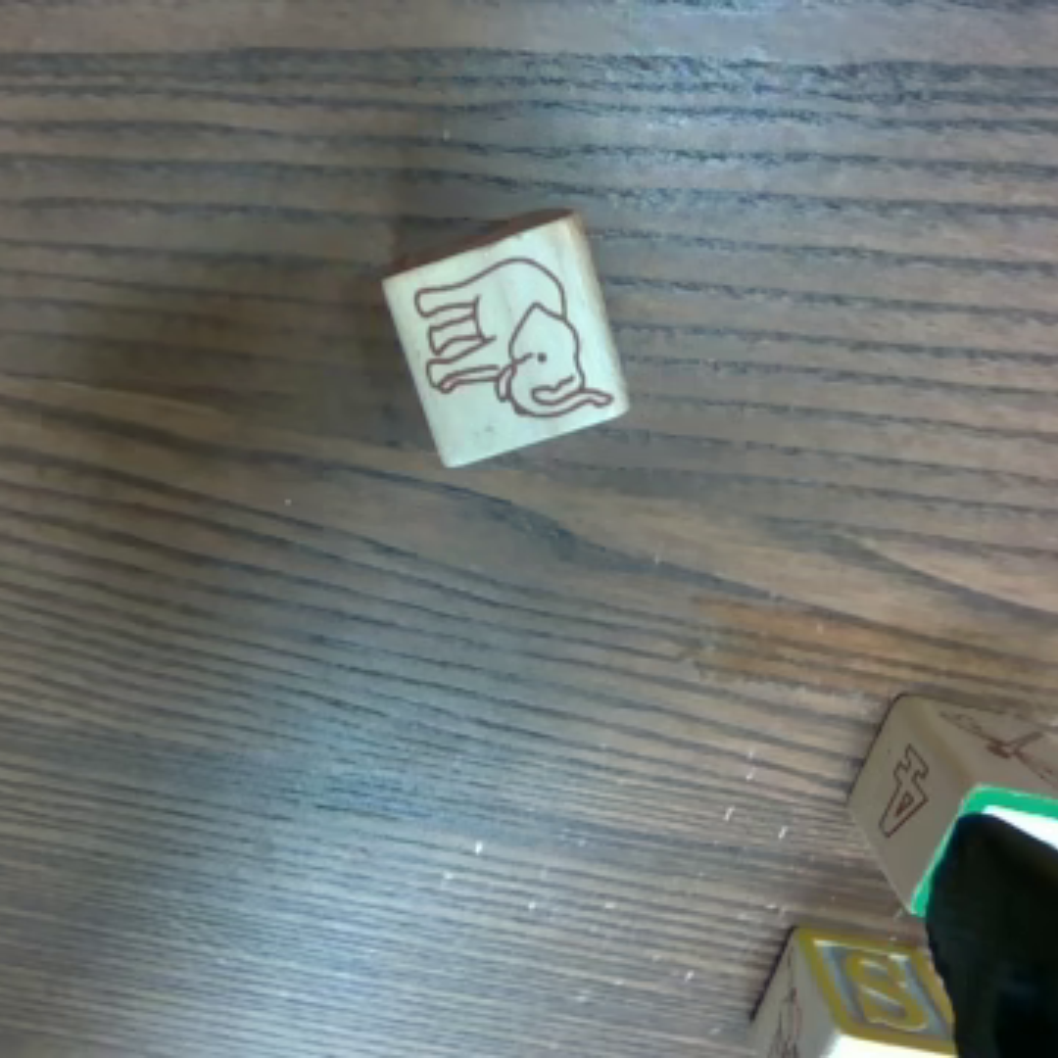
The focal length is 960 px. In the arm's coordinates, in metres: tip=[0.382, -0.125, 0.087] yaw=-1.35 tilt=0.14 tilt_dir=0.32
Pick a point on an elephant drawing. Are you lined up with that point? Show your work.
Elephant drawing: pixel (506, 342)
Where the gripper would land: (424, 554)
Error right in the image ≈ 0.012 m
Error up in the image ≈ 0.044 m
Image right, in the arm's axes = (cos(yaw), sin(yaw)) = (cos(-1.35), sin(-1.35)) = (0.219, -0.976)
Image up, in the arm's axes = (-sin(yaw), cos(yaw)) = (0.976, 0.219)
Move = error right · image right + error up · image up = 0.012 · (0.219, -0.976) + 0.044 · (0.976, 0.219) = (0.046, -0.002) m
New position = tip + move = (0.382, -0.125) + (0.046, -0.002) = (0.428, -0.127) m
Length of the move = √(0.046² + (-0.002)²) = 0.046 m
Lined up (within 0.02 m)? 0.046 ≥ 0.02, so no
